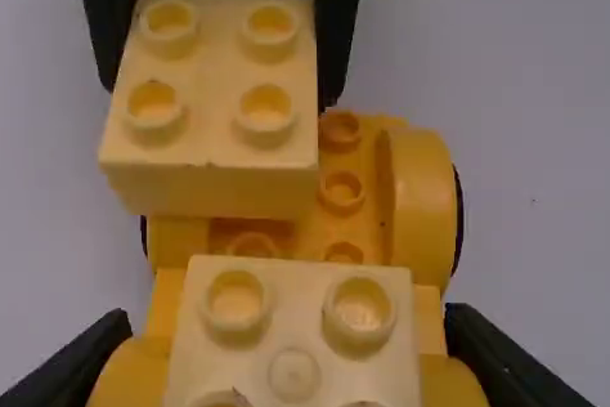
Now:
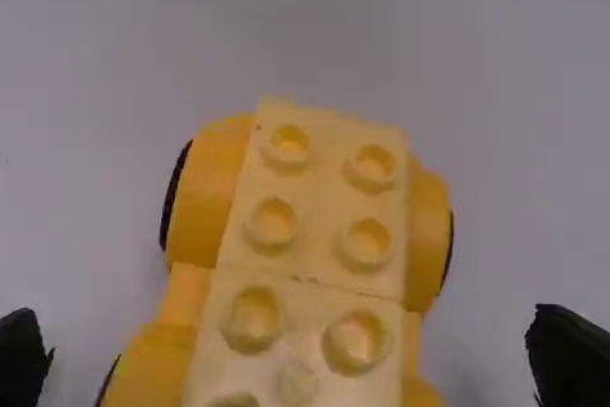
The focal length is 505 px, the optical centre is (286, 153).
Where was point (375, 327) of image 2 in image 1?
moved
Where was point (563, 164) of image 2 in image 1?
[441, 106]
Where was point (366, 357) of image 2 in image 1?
moved
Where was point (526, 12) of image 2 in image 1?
out of view
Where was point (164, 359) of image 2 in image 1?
moved
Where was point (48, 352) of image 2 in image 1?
on the gripper
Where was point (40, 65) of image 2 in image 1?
out of view
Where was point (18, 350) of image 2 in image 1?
on the gripper
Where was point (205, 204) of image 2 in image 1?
moved
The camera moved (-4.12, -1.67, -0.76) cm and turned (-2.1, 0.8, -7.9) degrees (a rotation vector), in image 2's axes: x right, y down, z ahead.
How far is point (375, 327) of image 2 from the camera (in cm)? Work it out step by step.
Match in image 1: it moved, so can't triangulate
Estimated depth ≈ 8.2 cm
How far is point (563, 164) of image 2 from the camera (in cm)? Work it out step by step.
Match in image 1: (441, 106)
Lens distortion: small
With the camera's turn undone = (441, 106) rotated by (2.1, -0.8, 7.9) degrees = (440, 109)
Disparity in x = 440 - 563 = -123 px
Pixels from centre = 440 - 286 = 154 px
Depth = (focal length · move right - pixels from centre · move ahead) / disparity = (505 · (-4.12) - 154 · (-0.76)) / (-123) = (-2080.6 - (-117.04)) / (-123) = -1963.56 / (-123) = 16.0 cm
